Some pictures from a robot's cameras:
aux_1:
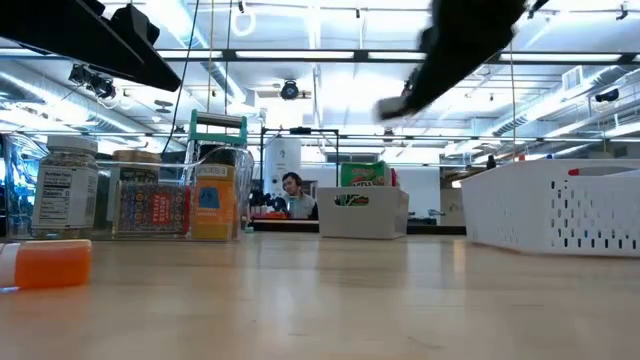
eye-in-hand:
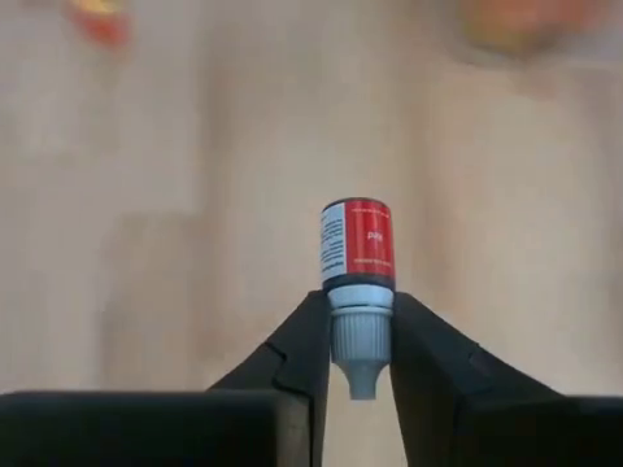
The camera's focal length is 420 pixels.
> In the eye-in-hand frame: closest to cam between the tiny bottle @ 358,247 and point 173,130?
The tiny bottle @ 358,247
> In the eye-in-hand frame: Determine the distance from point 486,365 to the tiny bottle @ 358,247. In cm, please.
4.2 cm
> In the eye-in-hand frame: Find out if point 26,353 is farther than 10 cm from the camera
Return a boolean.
True
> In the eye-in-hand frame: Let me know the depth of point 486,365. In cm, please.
6.7 cm
